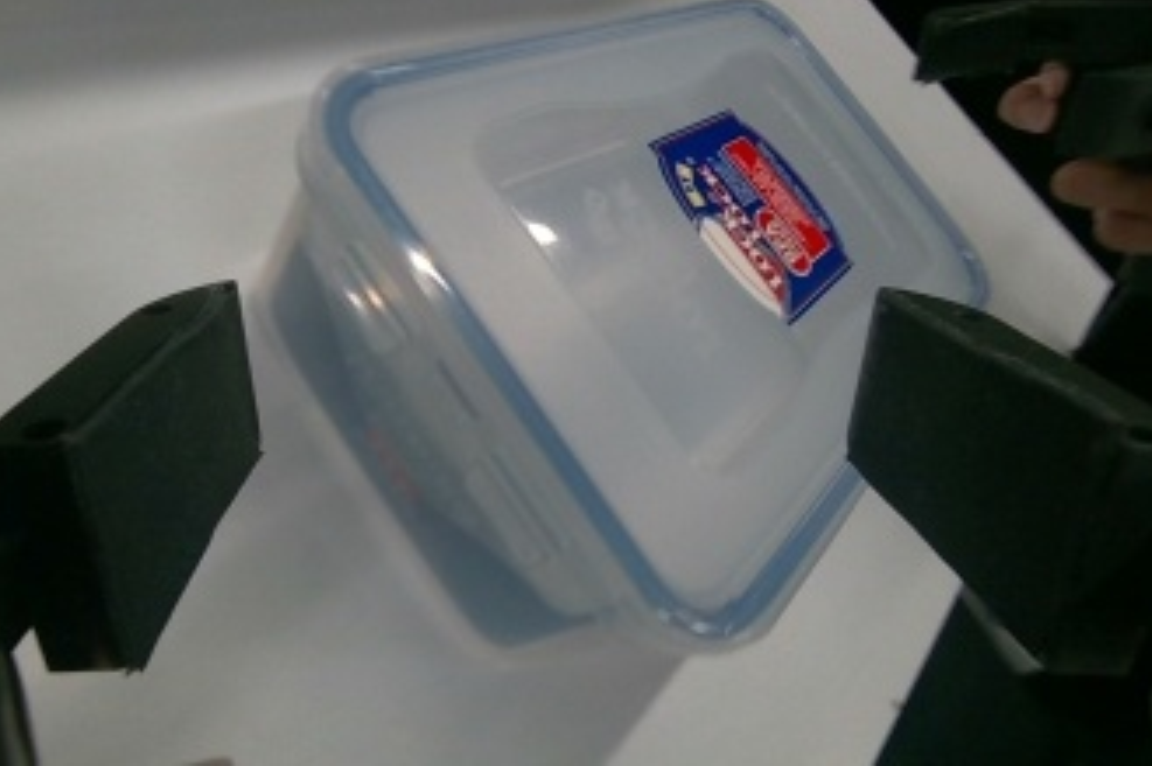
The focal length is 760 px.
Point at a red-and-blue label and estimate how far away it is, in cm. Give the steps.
Location: (751, 215)
Edges: (685, 130), (822, 294)
Size in the image = √((822 − 685)² + (294 − 130)²) = 214 px
True size ≈ 5.0 cm
Depth = focal length × true size / size in the image = 760 × 5.0 / 214 = 17.8 cm
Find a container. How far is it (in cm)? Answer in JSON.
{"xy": [604, 309], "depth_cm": 14.0}
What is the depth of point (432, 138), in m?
0.139
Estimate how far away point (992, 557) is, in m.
0.083
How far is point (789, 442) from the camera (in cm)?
15.1
